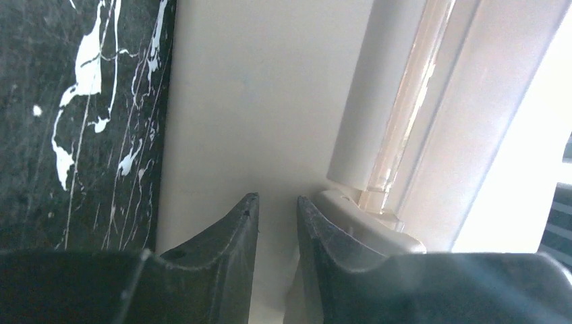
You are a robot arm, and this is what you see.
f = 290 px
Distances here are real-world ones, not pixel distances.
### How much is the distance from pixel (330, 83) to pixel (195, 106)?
approx. 2.5 in

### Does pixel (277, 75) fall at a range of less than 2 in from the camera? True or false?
false

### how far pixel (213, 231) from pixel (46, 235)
approx. 1.8 in

